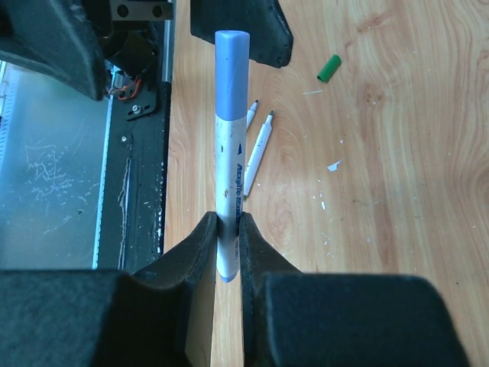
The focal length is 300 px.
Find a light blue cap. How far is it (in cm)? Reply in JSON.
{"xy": [231, 42], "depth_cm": 9.9}
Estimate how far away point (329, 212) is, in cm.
30.3
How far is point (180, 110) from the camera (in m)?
0.43
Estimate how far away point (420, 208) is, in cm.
26.7
